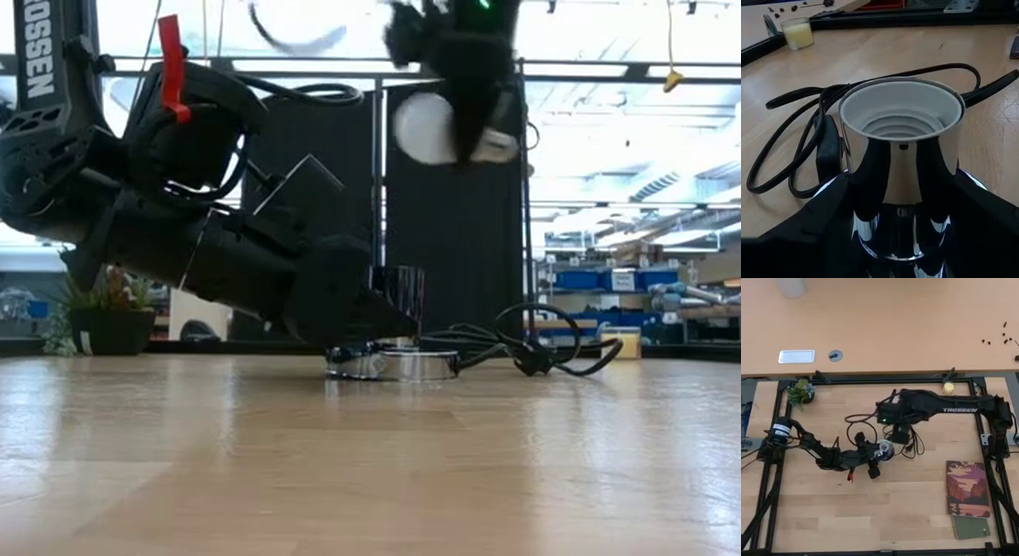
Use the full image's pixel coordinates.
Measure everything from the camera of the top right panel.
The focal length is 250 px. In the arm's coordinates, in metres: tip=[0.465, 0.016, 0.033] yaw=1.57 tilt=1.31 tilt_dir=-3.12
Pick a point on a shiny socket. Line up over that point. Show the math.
Shiny socket: pixel (900, 146)
Going straight down, the gripper lands at: (900, 185)
Error right in the image: about 0.000 m
Error up in the image: about -0.020 m, ignoring height (the point only appears above the landing spot because of the viewpoint)
Image right, in the arm's axes = (cos(yaw), sin(yaw)) = (cos(1.57), sin(1.57)) = (0.001, 1.000)
Image up, in the arm's axes = (-sin(yaw), cos(yaw)) = (-1.000, 0.001)
Move = error right * image right + error up * image up = 0.000 * (0.001, 1.000) + (-0.020) * (-1.000, 0.001) = (0.020, 0.000) m
New position = tip + move = (0.465, 0.016) + (0.020, 0.000) = (0.485, 0.016) m
Distance to move = sqrt(0.020^2 + 0.000^2) = 0.02000 m
Lined up before the move (within 0.02 m)? 0.02000 >= 0.02, so no
